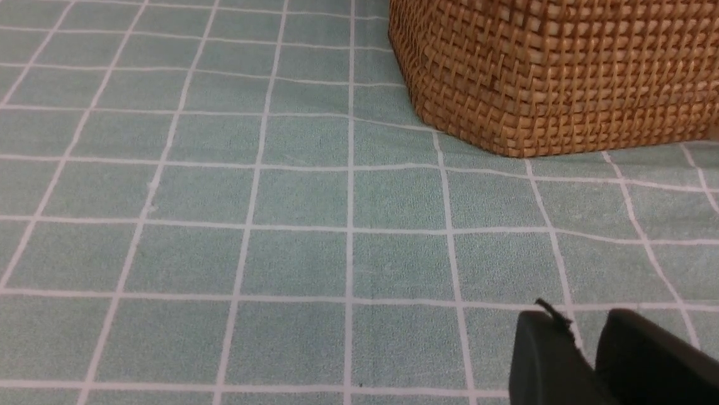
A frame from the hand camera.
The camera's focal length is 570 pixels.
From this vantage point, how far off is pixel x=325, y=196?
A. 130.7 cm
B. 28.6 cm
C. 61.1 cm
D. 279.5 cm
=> B. 28.6 cm
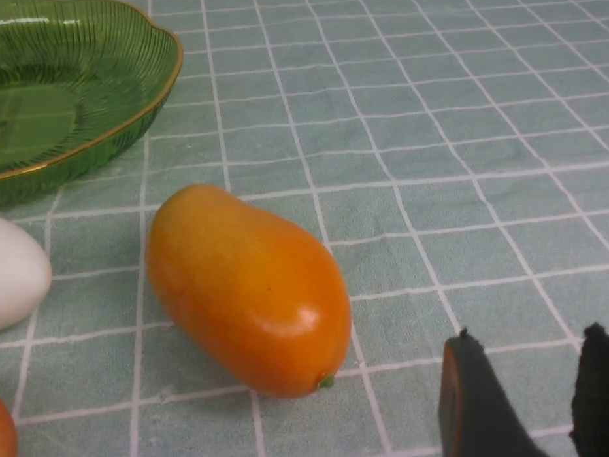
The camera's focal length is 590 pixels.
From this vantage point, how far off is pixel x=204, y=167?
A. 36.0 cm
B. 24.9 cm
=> A. 36.0 cm
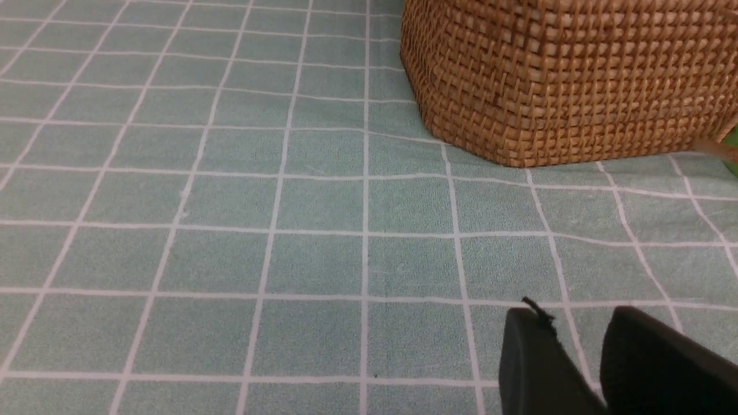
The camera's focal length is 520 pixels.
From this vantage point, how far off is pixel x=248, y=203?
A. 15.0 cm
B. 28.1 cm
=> B. 28.1 cm
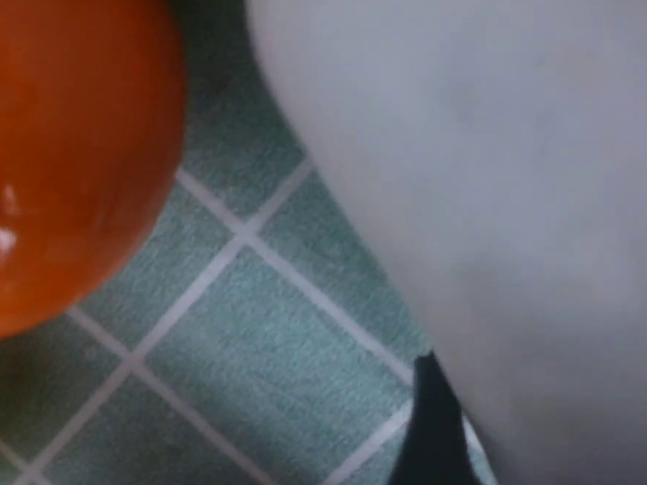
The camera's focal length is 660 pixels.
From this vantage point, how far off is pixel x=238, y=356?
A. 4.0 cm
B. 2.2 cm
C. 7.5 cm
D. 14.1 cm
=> D. 14.1 cm
